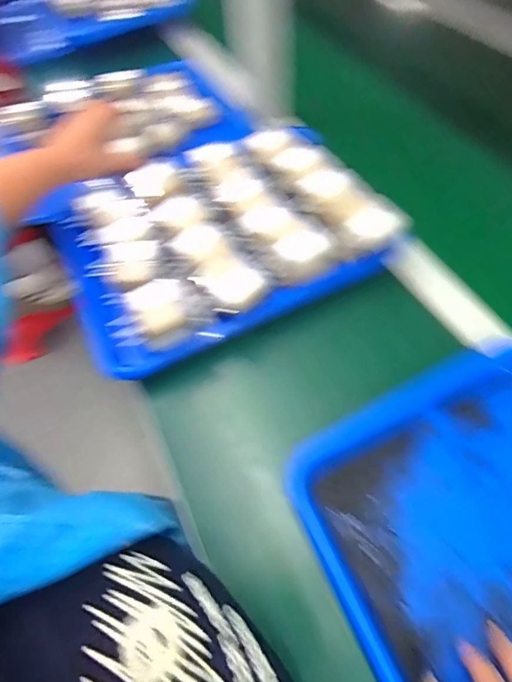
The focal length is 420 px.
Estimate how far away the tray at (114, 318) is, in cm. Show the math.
Edge pixels: (53, 225), (380, 270)
True size ≈ 34.8 cm
Size in pixels = √((380 − 53)² + (270 − 225)²) = 330 px
Depth = focal length × true size ÷ size in pixels = 420 × 34.8 ÷ 330 = 44.3 cm
